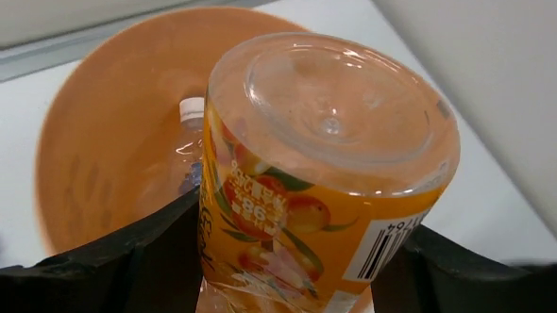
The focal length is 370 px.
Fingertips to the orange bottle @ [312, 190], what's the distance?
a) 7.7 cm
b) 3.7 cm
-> a
